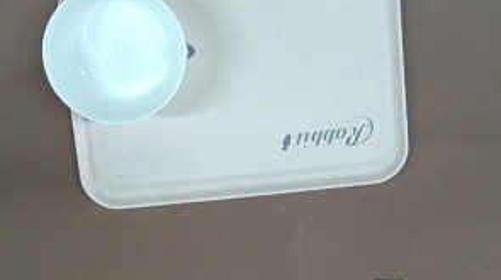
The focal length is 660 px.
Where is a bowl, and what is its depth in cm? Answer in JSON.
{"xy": [116, 53], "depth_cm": 58.7}
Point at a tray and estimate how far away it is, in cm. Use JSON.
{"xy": [318, 58], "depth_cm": 60.6}
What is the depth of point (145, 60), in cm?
58.7
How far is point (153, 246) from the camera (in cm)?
63.1
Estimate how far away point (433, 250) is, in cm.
63.7
